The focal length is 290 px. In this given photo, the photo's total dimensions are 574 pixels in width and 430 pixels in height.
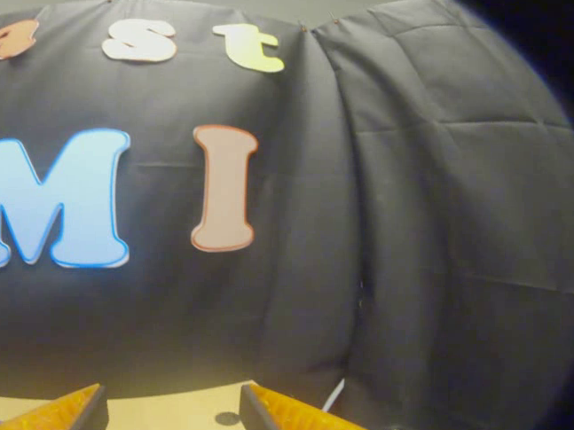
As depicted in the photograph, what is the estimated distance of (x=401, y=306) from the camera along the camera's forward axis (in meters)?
0.614

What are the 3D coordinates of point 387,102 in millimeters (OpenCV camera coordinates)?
(336, -384, 774)

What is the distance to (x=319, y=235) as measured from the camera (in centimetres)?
73.6

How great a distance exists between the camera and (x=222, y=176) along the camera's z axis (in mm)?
632

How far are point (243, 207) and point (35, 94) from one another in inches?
23.00

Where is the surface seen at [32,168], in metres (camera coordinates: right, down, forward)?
(-0.465, -0.131, 0.379)

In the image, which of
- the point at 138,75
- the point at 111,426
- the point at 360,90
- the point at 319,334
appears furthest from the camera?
the point at 360,90

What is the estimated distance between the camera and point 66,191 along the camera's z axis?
41.1 cm

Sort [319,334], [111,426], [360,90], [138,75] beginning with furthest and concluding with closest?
[360,90], [319,334], [138,75], [111,426]

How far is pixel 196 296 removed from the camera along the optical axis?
0.569 meters

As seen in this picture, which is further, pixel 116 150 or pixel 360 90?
pixel 360 90

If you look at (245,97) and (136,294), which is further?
(245,97)

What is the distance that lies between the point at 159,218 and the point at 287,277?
1.159 feet

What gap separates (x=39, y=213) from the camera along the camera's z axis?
1.222 feet

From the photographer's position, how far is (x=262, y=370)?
65.4 cm

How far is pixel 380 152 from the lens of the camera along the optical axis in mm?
752

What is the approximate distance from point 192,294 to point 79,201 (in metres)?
0.327

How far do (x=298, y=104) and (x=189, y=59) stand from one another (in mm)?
338

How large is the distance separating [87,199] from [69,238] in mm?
92

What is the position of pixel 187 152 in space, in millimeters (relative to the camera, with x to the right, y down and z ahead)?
(-208, -160, 590)

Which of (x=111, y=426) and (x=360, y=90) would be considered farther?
(x=360, y=90)

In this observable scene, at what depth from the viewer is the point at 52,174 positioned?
0.401 m

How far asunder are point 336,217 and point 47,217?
0.670 m
